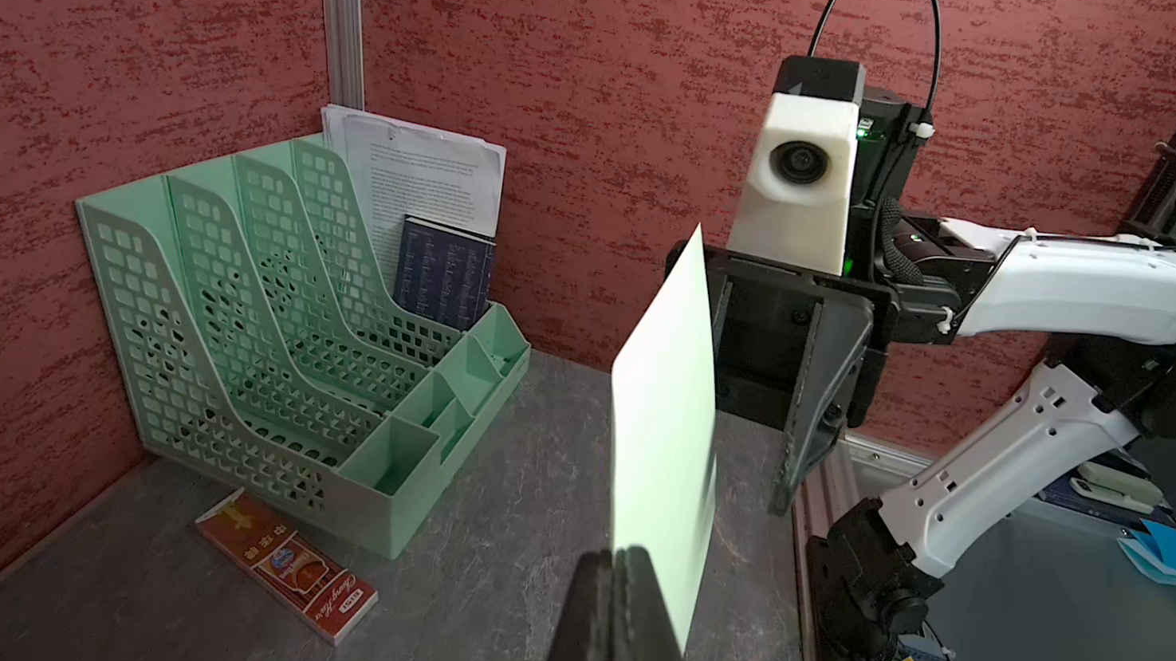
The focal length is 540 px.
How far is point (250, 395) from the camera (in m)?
0.647
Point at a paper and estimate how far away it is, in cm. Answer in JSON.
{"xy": [663, 366], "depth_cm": 11.7}
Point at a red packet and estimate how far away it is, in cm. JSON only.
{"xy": [324, 592], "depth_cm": 49.1}
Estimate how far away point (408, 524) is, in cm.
55.0
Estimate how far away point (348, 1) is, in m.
0.708
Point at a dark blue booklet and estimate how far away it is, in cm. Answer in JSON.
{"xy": [446, 260], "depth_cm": 74.1}
